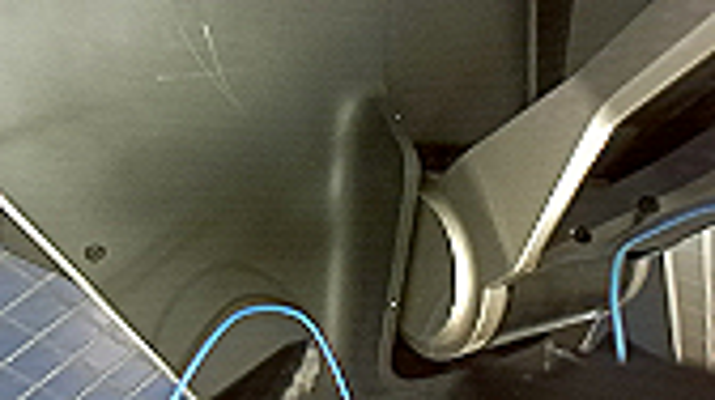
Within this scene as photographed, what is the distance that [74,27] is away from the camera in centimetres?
18.5

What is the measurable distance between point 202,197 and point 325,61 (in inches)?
4.55

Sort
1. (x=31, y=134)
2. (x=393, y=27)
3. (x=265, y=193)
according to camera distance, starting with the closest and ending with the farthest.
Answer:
1. (x=31, y=134)
2. (x=265, y=193)
3. (x=393, y=27)

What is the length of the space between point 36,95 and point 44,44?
2.5 cm

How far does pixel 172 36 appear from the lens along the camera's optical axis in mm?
204

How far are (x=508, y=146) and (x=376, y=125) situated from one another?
0.084 meters

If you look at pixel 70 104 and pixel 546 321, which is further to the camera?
pixel 546 321

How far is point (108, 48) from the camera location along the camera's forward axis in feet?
0.630

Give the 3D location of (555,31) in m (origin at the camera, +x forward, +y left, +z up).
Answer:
(0.364, -0.195, 0.172)

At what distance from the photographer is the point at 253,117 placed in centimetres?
22.9

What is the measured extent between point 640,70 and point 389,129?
0.129 meters

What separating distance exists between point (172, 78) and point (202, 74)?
1.6 centimetres

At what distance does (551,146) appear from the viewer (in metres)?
0.185

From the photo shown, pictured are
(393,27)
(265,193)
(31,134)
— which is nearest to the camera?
(31,134)

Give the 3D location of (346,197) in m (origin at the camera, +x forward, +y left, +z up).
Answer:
(0.259, 0.004, 0.009)

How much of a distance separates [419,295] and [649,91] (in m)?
0.163

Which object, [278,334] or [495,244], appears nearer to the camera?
[495,244]

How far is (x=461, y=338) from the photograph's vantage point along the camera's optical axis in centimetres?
23.0

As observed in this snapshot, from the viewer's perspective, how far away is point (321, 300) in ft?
0.883

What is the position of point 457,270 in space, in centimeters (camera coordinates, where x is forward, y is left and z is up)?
(22.2, -6.1, -3.5)

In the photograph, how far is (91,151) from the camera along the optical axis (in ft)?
0.636

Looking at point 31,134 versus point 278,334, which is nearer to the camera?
point 31,134

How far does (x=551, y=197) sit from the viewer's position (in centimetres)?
18.6
